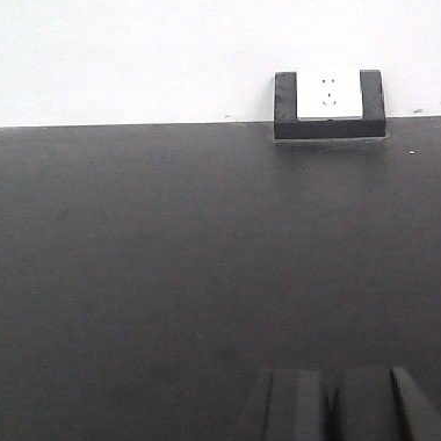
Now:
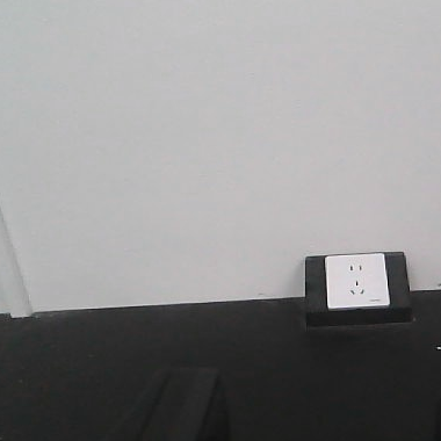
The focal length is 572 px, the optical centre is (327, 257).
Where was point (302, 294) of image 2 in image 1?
[271, 112]
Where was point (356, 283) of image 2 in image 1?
[328, 95]
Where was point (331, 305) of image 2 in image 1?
[301, 116]
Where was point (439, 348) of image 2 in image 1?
[412, 152]
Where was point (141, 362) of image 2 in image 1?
[97, 162]
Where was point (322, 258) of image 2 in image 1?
[293, 73]
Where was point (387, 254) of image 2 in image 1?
[362, 71]
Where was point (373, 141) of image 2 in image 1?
out of view
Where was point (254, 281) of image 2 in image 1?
[221, 101]
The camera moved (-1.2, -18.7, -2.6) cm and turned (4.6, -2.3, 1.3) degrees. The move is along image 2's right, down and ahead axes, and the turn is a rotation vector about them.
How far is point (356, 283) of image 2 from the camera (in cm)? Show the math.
Same point in image 1: (328, 95)
Lens distortion: small
Corrected for the turn = (328, 95) rotated by (-4.6, 2.3, -1.3) degrees = (348, 143)
Parallax in y = 143 − 283 = -140 px
Pixels from centre = 143 − 257 = -114 px
Depth = (focal length × move down − pixels from centre × move ahead) / parallax = (572 × (-18.7) − (-114) × (-2.6)) / (-140) = (-10696.4 − 296.4) / (-140) = -10992.8 / (-140) = 78.5 cm
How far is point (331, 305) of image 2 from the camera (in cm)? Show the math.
Same point in image 1: (301, 116)
Lens distortion: small
Corrected for the turn = (301, 116) rotated by (-4.6, 2.3, -1.3) degrees = (322, 164)
Parallax in y = 164 − 305 = -141 px
Pixels from centre = 164 − 257 = -93 px
Depth = (focal length × move down − pixels from centre × move ahead) / parallax = (572 × (-18.7) − (-93) × (-2.6)) / (-141) = (-10696.4 − 241.8) / (-141) = -10938.2 / (-141) = 77.6 cm
